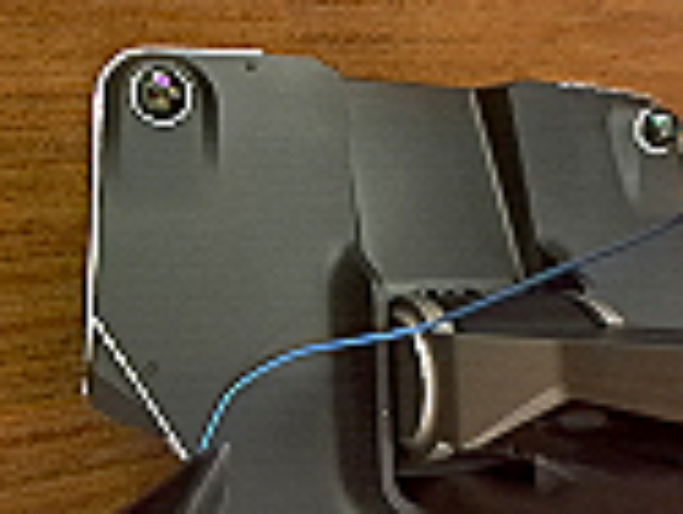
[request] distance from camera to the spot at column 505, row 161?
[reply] 56.5 centimetres
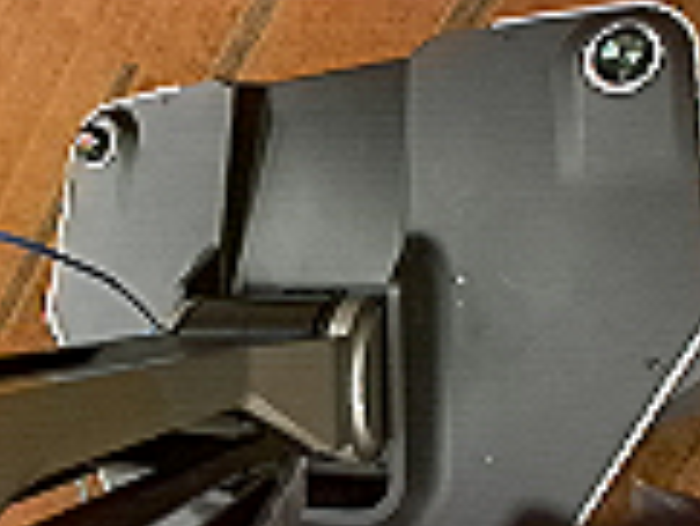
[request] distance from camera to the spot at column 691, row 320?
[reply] 34.8 centimetres
